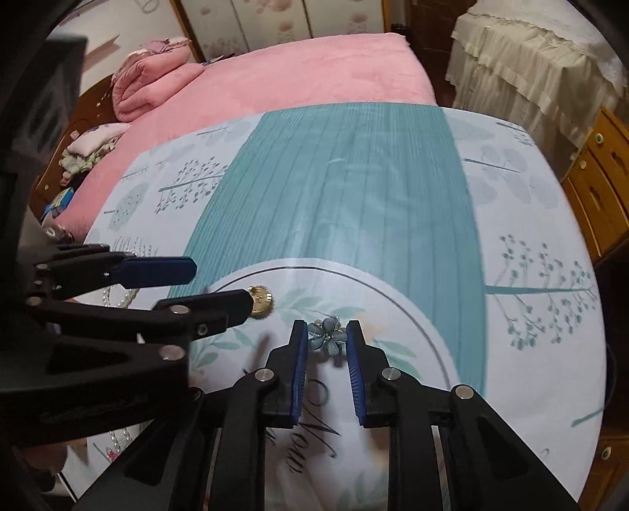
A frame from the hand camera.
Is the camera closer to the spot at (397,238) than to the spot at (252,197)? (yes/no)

yes

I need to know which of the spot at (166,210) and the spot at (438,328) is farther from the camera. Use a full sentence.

Of the spot at (166,210) and the spot at (438,328), the camera is farther from the spot at (166,210).

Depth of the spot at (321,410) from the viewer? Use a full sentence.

The range from the camera to the spot at (321,410) is 11.6 centimetres.

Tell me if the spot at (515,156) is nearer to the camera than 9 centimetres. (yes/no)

no

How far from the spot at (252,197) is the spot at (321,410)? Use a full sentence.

The actual distance between the spot at (321,410) and the spot at (252,197) is close to 17.2 centimetres.

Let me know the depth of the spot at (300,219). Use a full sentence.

The range from the camera to the spot at (300,219) is 17.4 centimetres.

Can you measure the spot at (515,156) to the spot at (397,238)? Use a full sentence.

Measured point to point, the spot at (515,156) and the spot at (397,238) are 18.7 centimetres apart.

